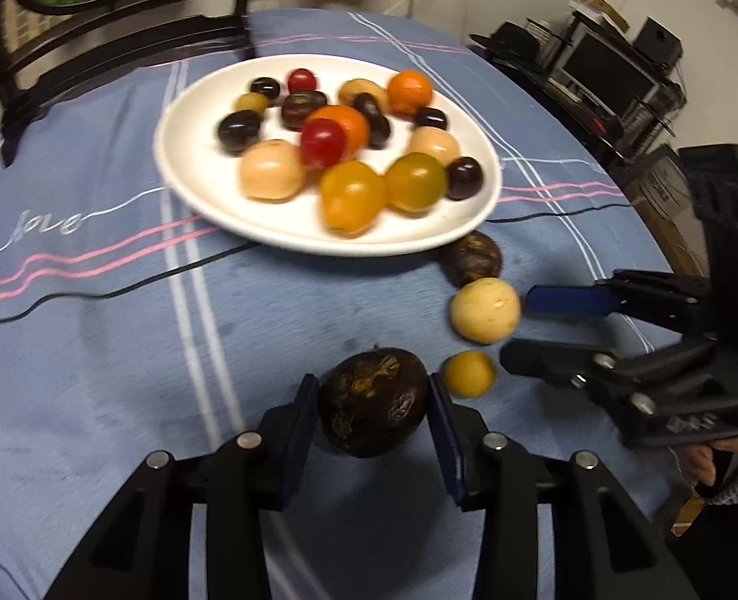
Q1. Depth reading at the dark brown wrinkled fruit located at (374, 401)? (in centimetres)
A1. 10.6 centimeters.

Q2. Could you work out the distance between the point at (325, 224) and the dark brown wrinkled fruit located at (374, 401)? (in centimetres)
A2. 10.1 centimeters.

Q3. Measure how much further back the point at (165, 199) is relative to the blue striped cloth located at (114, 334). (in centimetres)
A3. 4.4 centimeters.

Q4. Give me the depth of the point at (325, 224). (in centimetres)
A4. 16.7 centimeters.

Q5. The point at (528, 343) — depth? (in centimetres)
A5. 12.4 centimeters.

